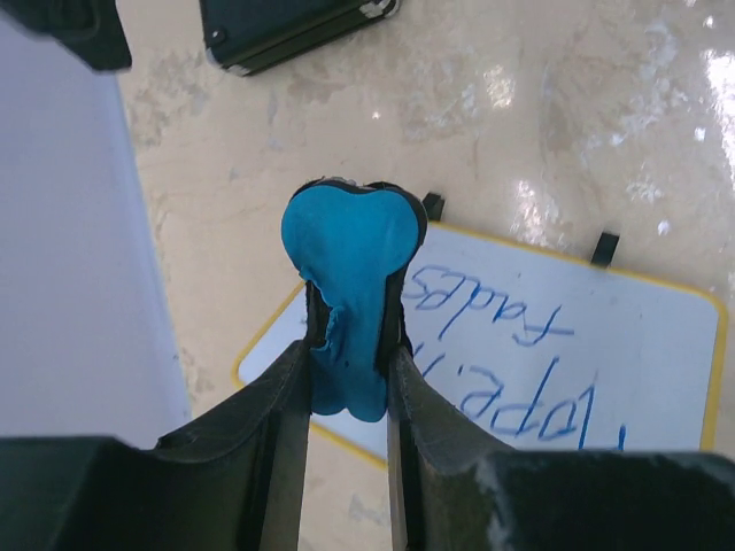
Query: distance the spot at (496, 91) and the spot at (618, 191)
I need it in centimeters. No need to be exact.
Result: 13
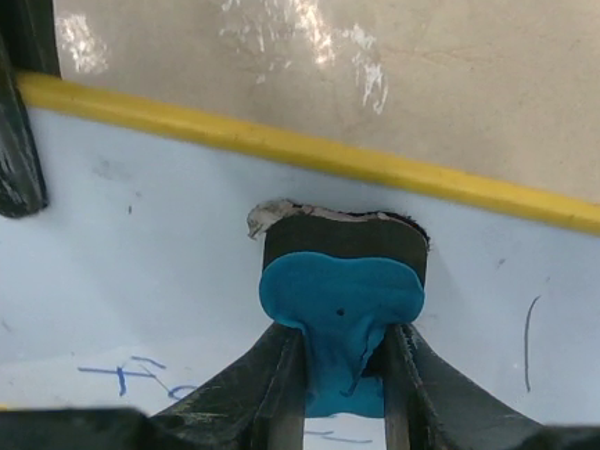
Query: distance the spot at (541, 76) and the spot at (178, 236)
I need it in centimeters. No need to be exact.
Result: 22
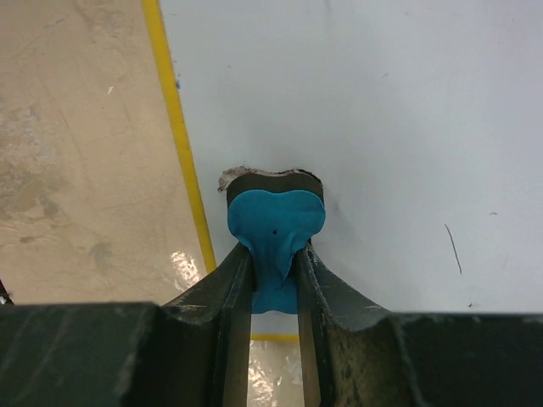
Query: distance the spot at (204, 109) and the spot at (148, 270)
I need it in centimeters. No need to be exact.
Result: 13
